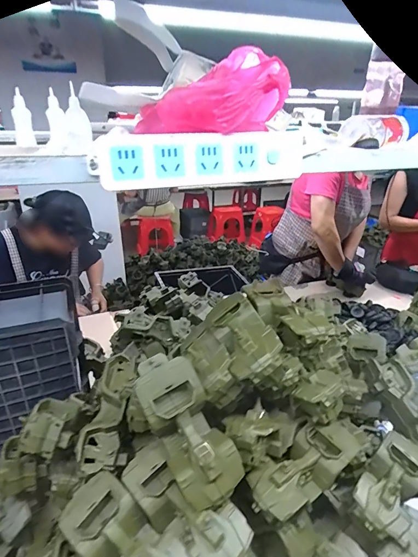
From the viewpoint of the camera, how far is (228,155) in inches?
14.22

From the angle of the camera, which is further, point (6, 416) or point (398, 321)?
point (398, 321)

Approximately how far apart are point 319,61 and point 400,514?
796mm

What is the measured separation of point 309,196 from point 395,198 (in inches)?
21.79

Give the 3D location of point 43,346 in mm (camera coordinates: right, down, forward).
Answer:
(-304, 124, 629)

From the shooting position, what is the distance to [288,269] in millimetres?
1595

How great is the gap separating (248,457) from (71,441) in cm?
25.1

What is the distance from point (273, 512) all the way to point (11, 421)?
0.521m

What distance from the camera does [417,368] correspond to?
38.85 inches

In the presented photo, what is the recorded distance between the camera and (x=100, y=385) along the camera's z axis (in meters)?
0.536

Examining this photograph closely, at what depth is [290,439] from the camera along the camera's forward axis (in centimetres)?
52.7

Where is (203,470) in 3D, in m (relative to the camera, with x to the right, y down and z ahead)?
(-0.007, 0.226, 0.402)

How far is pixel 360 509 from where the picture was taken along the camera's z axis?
0.495m

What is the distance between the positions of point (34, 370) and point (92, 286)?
1.032m

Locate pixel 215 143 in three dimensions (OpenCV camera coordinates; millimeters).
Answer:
(7, -140, 353)

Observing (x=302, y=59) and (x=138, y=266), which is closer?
(x=302, y=59)

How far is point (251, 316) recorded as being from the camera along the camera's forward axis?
1.763ft

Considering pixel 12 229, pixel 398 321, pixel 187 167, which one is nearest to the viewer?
pixel 187 167

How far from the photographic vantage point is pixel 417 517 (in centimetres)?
58.0

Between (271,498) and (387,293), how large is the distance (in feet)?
4.011

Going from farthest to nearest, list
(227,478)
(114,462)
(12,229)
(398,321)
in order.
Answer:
(12,229) > (398,321) > (114,462) > (227,478)

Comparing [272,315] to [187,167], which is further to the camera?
[272,315]

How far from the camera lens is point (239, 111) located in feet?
1.103
